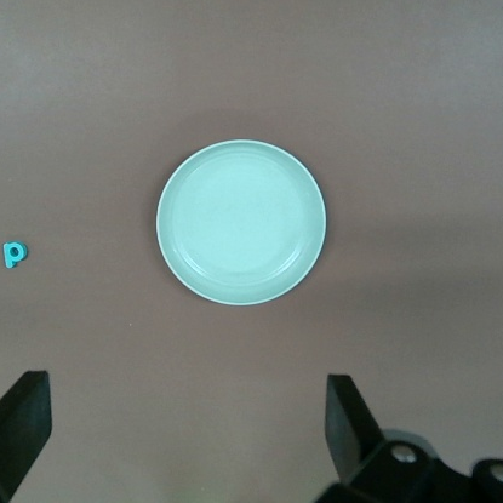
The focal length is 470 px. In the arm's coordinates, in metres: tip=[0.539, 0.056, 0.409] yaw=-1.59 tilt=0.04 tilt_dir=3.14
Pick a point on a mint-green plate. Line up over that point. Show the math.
Mint-green plate: at (240, 218)
Going straight down, the gripper lands at: (210, 210)
Offset right in the picture: about 0.035 m
Offset up in the picture: about -0.010 m
Picture right, in the arm's axes = (cos(yaw), sin(yaw)) = (cos(-1.59), sin(-1.59)) = (-0.019, -1.000)
Picture up, in the arm's axes = (-sin(yaw), cos(yaw)) = (1.000, -0.019)
Move = offset right * picture right + offset up * picture up = 0.035 * (-0.019, -1.000) + (-0.010) * (1.000, -0.019) = (-0.011, -0.035) m
New position = tip + move = (0.539, 0.056) + (-0.011, -0.035) = (0.528, 0.021) m
Distance to move = sqrt((-0.011)^2 + (-0.035)^2) = 0.037 m
Lined up before moving (within 0.02 m)? 0.037 >= 0.02, so no
